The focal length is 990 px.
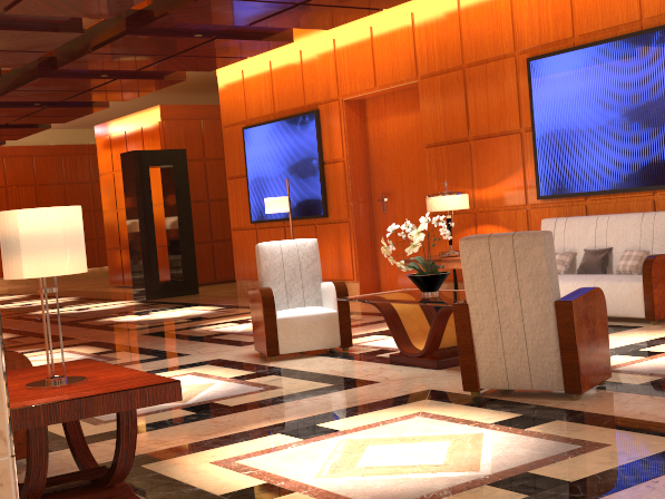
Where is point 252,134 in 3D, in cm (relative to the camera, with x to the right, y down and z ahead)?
(-119, -171, 1467)

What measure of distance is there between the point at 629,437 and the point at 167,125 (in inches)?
604

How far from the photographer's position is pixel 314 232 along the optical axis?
44.7 feet

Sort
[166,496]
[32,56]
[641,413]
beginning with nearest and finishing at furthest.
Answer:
[166,496] → [641,413] → [32,56]

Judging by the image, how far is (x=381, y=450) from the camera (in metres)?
4.72

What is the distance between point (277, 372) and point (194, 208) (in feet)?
39.5

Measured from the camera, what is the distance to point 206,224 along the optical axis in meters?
19.3

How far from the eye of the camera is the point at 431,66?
37.3 feet

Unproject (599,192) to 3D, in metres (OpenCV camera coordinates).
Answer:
(2.57, -0.55, 9.45)

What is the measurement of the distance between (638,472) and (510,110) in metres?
6.88

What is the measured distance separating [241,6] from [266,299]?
131 inches

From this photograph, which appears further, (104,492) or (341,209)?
(341,209)

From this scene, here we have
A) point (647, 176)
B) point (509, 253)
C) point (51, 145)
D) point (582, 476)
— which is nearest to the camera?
point (582, 476)

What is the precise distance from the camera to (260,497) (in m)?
4.10

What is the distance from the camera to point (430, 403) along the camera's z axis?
18.9ft

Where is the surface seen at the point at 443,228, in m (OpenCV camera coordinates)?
(0.87, -0.16, 7.65)

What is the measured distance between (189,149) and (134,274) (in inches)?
133

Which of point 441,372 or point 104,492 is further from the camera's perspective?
point 441,372

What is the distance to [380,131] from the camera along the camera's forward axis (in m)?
12.8

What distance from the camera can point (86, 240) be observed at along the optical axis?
2792 cm

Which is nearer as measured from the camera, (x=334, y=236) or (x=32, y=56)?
(x=32, y=56)

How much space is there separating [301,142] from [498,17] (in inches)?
157

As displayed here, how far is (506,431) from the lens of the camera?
489 cm
